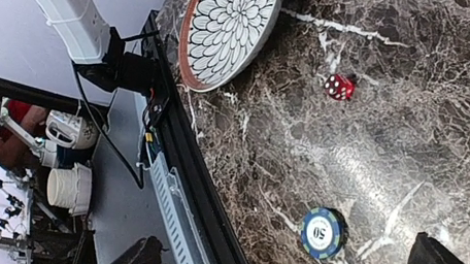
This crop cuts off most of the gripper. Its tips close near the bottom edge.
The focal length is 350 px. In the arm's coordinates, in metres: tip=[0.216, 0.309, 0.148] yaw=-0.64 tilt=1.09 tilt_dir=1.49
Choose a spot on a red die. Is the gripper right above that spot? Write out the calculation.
Red die: at (339, 86)
Where the gripper would land: (453, 230)
Error right in the picture ~ -0.072 m
Error up in the picture ~ 0.111 m
Picture right, in the arm's axes = (cos(yaw), sin(yaw)) = (cos(-0.64), sin(-0.64)) = (0.802, -0.597)
Picture up, in the arm's axes = (-sin(yaw), cos(yaw)) = (0.597, 0.802)
Move = error right * picture right + error up * picture up = -0.072 * (0.802, -0.597) + 0.111 * (0.597, 0.802) = (0.009, 0.132) m
Goal = tip + move = (0.216, 0.309) + (0.009, 0.132) = (0.225, 0.441) m
Length of the move = sqrt(0.009**2 + 0.132**2) = 0.132 m
Lined up (within 0.02 m)? 0.132 >= 0.02, so no
